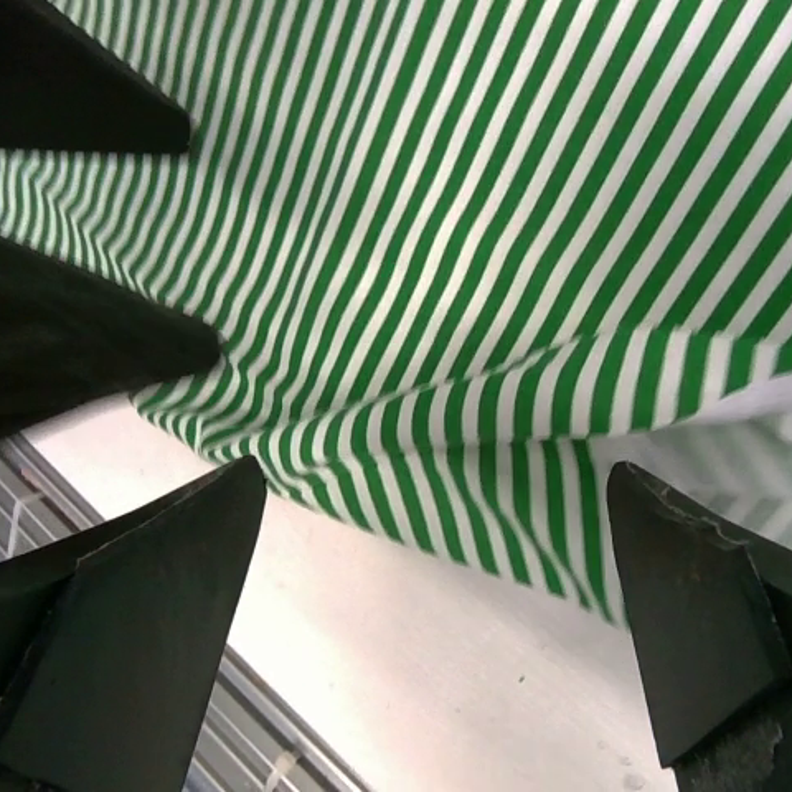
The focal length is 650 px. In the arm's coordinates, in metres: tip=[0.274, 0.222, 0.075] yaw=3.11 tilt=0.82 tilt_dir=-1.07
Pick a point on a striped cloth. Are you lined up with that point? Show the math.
Striped cloth: pixel (490, 238)
Where the gripper would land, going straight down: (510, 437)
Error right in the image: about -0.014 m
Error up in the image: about 0.057 m
Image right, in the arm's axes = (cos(yaw), sin(yaw)) = (cos(3.11), sin(3.11)) = (-1.000, 0.032)
Image up, in the arm's axes = (-sin(yaw), cos(yaw)) = (-0.032, -1.000)
Move = error right * image right + error up * image up = -0.014 * (-1.000, 0.032) + 0.057 * (-0.032, -1.000) = (0.012, -0.057) m
New position = tip + move = (0.274, 0.222) + (0.012, -0.057) = (0.286, 0.165) m
Length of the move = sqrt(0.012^2 + (-0.057)^2) = 0.058 m
Lined up (within 0.02 m)? 0.058 >= 0.02, so no
